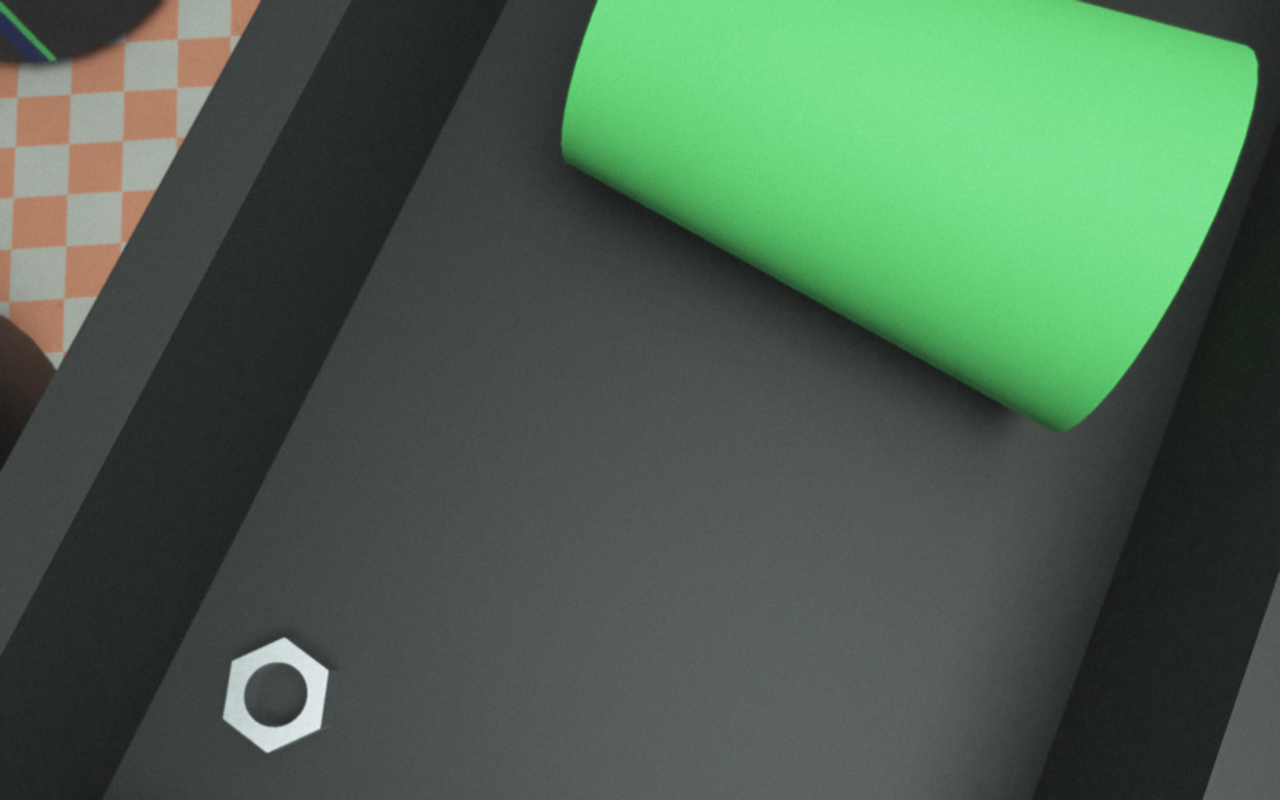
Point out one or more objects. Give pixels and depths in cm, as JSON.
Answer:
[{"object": "cup", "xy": [931, 166], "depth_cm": 20.6}]

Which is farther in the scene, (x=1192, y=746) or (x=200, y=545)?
(x=200, y=545)

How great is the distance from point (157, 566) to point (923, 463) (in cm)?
15.5

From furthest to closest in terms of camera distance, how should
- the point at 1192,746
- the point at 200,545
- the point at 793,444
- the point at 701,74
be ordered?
the point at 793,444 → the point at 200,545 → the point at 701,74 → the point at 1192,746

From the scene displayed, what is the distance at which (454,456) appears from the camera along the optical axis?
10.48 inches

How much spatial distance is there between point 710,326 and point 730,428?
0.02 meters

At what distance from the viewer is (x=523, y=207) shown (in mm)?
278

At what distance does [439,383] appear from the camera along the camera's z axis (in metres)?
0.27

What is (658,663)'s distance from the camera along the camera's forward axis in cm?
25.8

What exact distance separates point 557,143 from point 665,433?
71mm

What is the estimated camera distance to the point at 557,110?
0.28 metres

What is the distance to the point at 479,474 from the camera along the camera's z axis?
0.27 metres

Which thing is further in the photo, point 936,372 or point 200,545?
point 936,372

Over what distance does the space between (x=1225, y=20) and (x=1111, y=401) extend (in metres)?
0.10

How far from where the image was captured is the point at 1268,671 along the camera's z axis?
0.613 ft

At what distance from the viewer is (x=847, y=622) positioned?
0.851 ft

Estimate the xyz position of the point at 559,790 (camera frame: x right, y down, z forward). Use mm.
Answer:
(-16, 79, 252)

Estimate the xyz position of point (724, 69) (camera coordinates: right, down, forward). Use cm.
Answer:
(1.4, -5.7, 21.3)
